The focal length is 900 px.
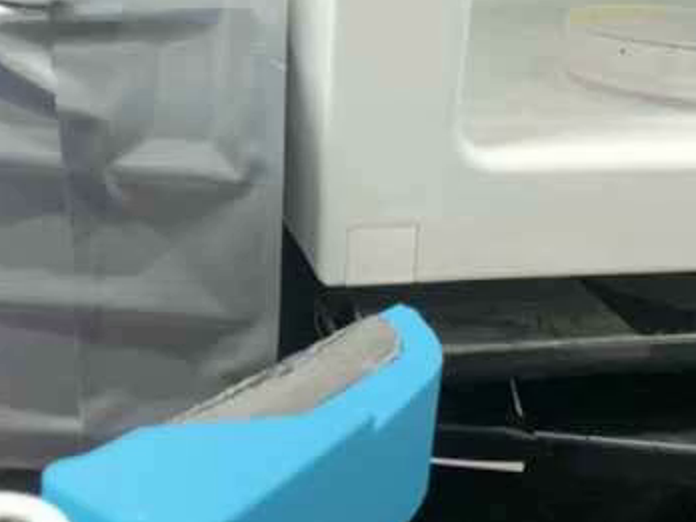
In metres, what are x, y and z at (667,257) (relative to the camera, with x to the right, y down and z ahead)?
(0.077, -0.001, 0.226)

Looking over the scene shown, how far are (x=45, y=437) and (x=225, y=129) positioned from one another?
9.1 centimetres

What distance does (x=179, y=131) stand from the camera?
0.190 m

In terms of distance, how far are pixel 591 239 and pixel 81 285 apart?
120mm

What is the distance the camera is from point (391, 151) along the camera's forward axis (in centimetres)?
19.9

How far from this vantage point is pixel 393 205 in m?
0.205

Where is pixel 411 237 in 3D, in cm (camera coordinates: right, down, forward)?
(1.4, -0.6, 20.9)

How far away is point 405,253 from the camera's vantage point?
8.28 inches

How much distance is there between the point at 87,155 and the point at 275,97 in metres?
0.042

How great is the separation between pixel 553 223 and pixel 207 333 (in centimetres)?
8.5

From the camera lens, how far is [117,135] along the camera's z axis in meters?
0.189

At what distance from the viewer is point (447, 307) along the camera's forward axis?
0.225 m

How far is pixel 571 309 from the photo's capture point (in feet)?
0.749

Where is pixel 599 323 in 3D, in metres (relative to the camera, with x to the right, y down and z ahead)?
(0.061, 0.015, 0.227)

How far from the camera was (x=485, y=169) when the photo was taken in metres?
0.207

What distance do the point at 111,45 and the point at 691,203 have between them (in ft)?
0.457

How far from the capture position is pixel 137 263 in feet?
0.662
